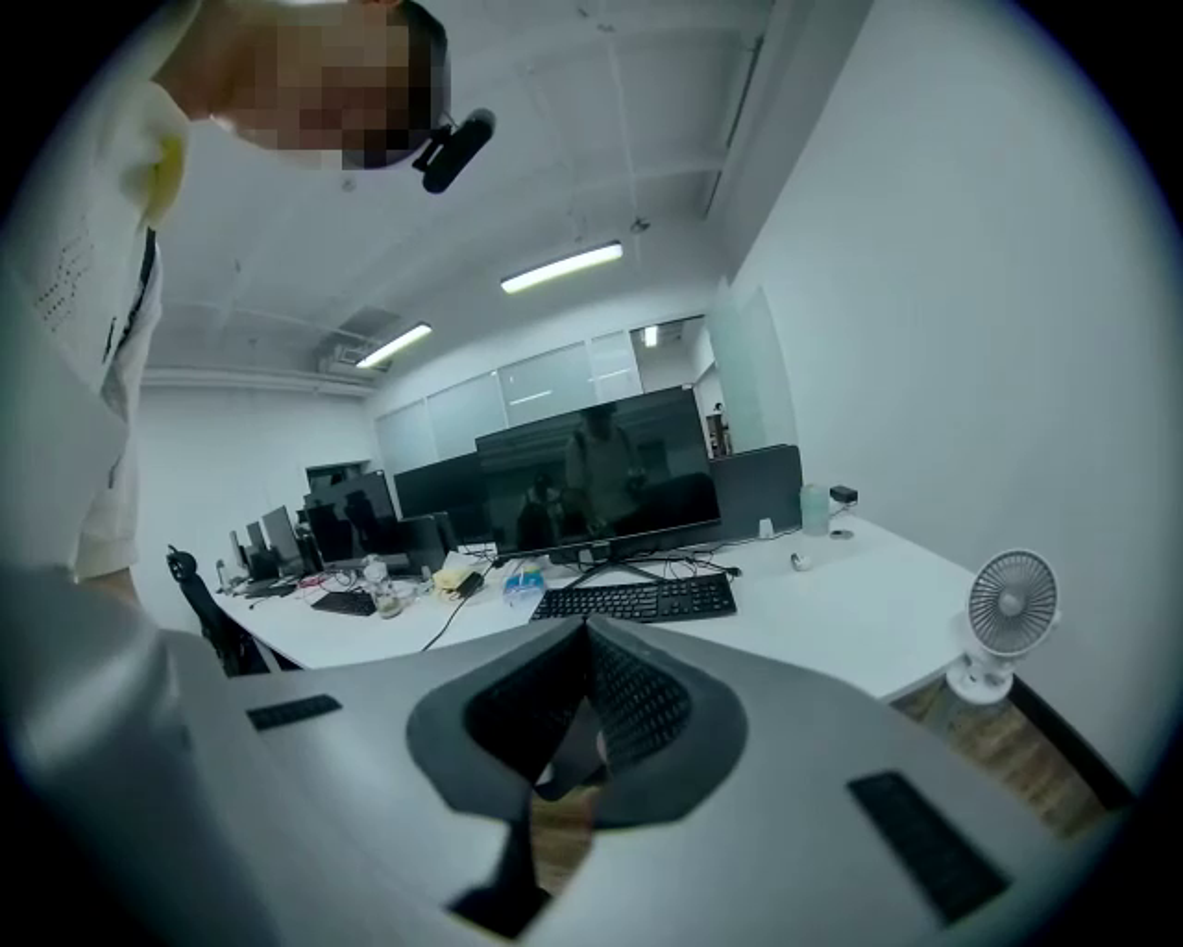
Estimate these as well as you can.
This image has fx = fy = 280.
The length of the monitor at pixel (610,472) is what?
A) 24.2 cm
B) 37.8 cm
C) 59.2 cm
D) 92.6 cm
=> C
Can I get the width of the monitor at pixel (610,472)?
A) 9.8 cm
B) 22.8 cm
C) 15.0 cm
D) 34.7 cm
=> D
